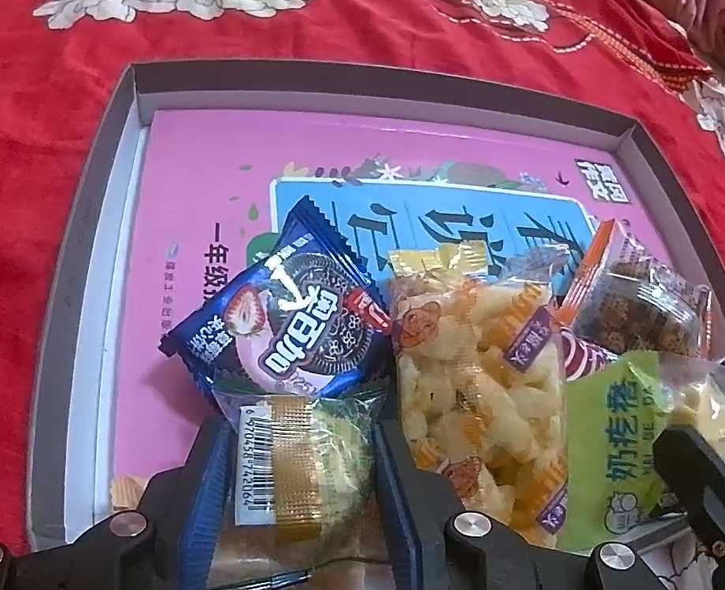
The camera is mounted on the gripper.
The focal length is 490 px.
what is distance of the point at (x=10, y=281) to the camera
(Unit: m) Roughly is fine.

0.14 meters

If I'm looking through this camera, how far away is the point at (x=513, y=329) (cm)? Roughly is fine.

13 centimeters

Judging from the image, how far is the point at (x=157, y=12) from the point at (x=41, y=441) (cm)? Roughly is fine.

28 centimeters

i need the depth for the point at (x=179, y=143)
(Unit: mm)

204 millimeters

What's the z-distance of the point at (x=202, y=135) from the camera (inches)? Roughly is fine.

8 inches

